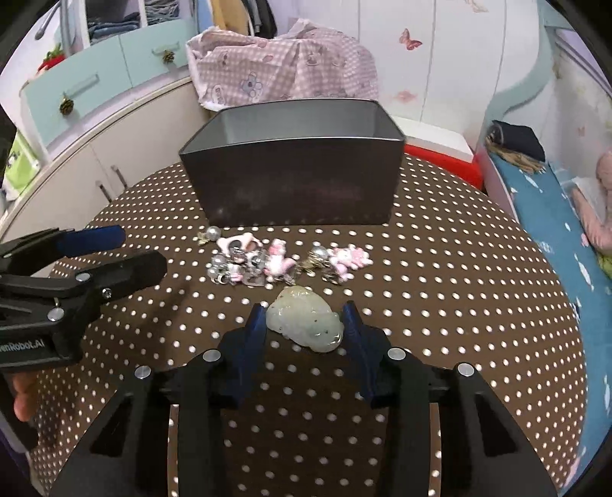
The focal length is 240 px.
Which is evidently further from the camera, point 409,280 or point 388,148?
point 409,280

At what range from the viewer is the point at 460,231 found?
16.0 centimetres

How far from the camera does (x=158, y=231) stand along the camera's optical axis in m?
0.186

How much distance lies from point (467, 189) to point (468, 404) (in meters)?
0.220

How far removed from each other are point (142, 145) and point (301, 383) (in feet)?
2.721

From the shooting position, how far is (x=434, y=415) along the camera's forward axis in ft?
0.285

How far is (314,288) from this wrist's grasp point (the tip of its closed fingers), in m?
0.021

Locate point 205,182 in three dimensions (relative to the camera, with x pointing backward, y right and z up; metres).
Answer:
(-0.148, -0.066, 0.050)

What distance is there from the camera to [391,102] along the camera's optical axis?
109.6cm

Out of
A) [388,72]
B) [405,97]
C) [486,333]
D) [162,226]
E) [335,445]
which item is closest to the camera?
[335,445]

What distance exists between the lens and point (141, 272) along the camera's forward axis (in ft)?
0.318

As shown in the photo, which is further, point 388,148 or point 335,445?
point 388,148

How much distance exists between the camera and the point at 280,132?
0.674 feet

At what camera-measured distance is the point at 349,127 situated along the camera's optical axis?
0.636 ft

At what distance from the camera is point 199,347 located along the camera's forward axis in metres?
0.121

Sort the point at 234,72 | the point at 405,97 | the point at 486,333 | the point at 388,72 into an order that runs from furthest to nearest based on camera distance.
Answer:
the point at 405,97, the point at 388,72, the point at 234,72, the point at 486,333

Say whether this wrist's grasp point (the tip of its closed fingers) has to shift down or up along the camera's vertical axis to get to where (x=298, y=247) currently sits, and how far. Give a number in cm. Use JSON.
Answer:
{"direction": "up", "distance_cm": 4.1}

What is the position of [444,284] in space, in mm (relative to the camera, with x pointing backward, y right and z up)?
(-134, 93, -19)

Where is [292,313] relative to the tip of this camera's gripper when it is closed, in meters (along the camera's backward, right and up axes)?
(0.008, -0.006, 0.006)

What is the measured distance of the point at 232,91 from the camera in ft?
2.142

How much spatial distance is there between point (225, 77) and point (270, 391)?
0.889 meters

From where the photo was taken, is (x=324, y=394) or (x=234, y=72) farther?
(x=234, y=72)

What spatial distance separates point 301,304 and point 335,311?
0.069 ft

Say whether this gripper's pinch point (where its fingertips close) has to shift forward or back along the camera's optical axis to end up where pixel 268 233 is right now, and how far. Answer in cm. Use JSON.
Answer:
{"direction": "forward", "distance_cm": 4.3}

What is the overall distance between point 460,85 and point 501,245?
133.8cm

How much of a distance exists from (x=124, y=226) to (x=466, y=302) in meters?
0.310

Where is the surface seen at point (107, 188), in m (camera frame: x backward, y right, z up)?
(-0.517, -0.591, 0.201)
